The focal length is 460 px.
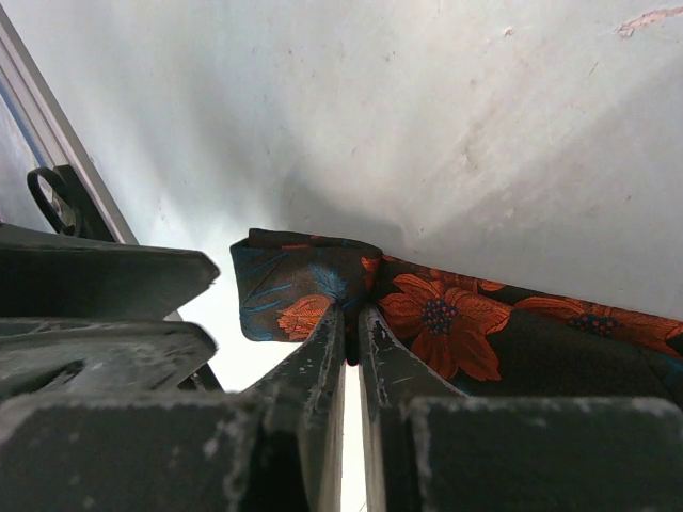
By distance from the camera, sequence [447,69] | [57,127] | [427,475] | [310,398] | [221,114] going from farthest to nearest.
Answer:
[57,127] > [221,114] > [447,69] > [310,398] > [427,475]

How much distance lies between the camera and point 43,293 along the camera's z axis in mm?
167

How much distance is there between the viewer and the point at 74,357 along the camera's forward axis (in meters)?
0.128

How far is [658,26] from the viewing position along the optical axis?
0.080m

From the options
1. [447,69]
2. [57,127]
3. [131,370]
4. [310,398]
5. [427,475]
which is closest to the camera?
[427,475]

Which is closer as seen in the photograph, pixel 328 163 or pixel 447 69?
pixel 447 69

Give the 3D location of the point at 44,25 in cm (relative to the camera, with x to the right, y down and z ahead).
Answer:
(-18.3, -14.3, 28.6)

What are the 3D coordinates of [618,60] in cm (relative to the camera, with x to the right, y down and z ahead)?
(5.3, -3.8, 8.6)

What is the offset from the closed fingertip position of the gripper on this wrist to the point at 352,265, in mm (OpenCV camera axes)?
(0, -15, -16)

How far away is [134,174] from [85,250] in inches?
4.12

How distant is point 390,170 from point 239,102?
7.3cm

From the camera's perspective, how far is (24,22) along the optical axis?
0.312 metres

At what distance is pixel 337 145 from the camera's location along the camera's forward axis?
14.3 centimetres

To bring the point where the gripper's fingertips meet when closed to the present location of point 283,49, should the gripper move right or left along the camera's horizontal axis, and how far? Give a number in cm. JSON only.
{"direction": "left", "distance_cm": 2.2}

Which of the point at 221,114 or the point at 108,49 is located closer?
the point at 221,114

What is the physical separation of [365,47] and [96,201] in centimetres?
24.9

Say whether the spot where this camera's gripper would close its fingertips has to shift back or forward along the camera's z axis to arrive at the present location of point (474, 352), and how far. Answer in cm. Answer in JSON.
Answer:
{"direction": "back", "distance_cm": 3.6}

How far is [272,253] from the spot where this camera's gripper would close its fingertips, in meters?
0.032

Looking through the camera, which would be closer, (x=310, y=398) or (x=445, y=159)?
(x=310, y=398)

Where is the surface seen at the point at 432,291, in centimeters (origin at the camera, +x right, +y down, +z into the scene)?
(2.5, 1.0, 12.4)

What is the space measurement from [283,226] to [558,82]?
10.8 centimetres

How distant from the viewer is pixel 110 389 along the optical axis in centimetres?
12.5

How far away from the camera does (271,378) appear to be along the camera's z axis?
0.088 metres

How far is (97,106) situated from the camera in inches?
10.46

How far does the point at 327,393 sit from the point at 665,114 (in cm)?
8.0

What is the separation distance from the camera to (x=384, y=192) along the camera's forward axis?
0.446 ft

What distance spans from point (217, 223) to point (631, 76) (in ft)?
0.553
